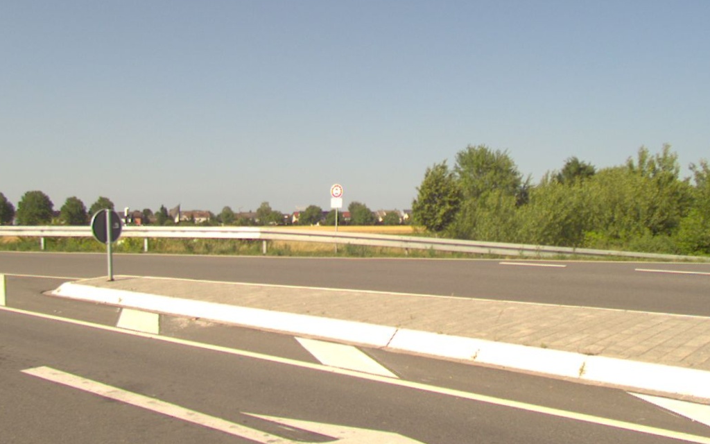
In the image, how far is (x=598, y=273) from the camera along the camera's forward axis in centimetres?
1441

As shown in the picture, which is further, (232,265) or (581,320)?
(232,265)

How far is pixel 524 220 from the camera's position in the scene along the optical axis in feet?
104

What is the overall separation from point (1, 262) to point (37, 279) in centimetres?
515

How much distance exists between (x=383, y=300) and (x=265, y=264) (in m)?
7.78

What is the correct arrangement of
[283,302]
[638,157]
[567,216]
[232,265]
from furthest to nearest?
[638,157] → [567,216] → [232,265] → [283,302]

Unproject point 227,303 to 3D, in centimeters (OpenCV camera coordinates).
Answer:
(-171, 106, 922)

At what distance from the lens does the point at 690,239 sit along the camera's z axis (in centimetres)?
3186

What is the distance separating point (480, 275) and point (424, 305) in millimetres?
5472

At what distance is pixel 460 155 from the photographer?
71933 millimetres

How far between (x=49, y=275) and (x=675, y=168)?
33.5 meters

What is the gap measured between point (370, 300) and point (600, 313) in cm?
285

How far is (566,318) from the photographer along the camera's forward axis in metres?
7.92

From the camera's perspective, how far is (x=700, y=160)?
1263 inches

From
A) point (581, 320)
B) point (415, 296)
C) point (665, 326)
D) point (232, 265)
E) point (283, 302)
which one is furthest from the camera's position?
point (232, 265)

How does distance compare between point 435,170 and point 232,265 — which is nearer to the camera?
point 232,265

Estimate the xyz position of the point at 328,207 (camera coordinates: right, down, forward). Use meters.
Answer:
(-1.26, -0.70, 32.39)

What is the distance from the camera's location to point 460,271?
1489 cm

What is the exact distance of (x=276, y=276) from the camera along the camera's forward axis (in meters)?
13.9

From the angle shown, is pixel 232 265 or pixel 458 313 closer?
pixel 458 313

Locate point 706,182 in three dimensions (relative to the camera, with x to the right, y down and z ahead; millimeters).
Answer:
(15742, -1744, 31824)

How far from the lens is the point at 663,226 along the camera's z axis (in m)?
33.9

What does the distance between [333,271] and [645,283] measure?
609cm
